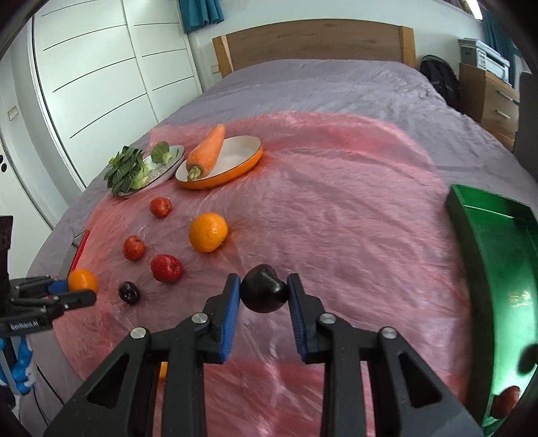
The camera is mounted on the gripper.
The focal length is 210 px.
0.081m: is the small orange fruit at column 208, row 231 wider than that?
No
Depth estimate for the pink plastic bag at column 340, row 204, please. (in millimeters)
215mm
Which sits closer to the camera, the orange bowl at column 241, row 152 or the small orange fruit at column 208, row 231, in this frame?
The small orange fruit
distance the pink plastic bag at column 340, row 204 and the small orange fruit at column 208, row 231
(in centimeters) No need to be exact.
14cm
